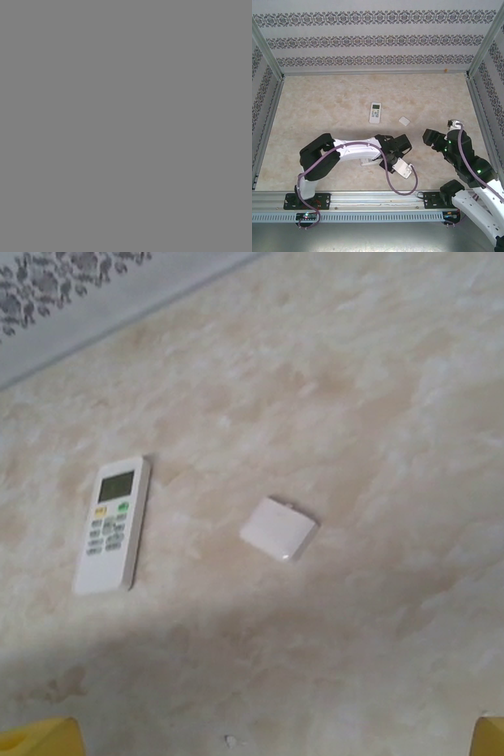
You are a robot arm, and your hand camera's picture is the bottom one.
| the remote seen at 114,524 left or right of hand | left |
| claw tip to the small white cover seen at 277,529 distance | 281 mm |
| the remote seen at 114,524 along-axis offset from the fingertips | 337 mm |
